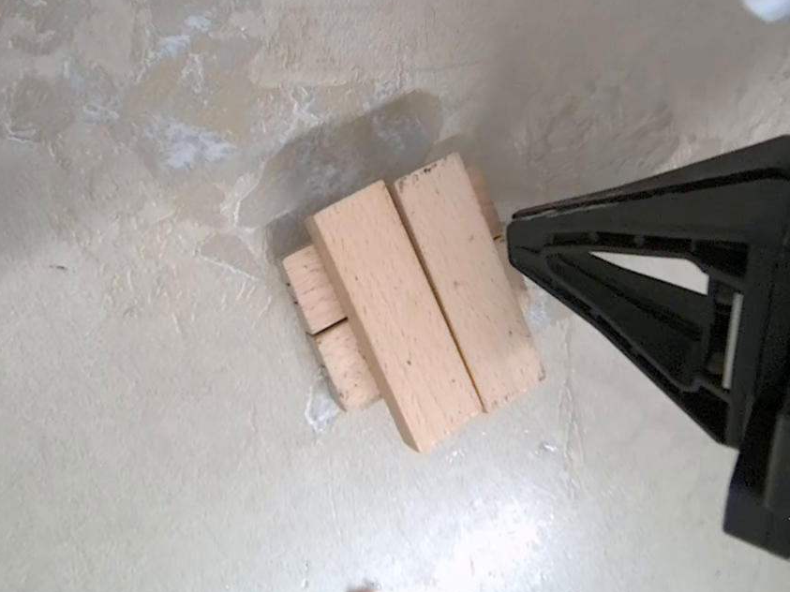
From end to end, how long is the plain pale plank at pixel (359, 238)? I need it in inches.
2.9
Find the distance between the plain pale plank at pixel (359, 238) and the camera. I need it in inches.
7.5
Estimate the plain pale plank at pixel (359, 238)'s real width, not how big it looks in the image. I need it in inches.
1.1
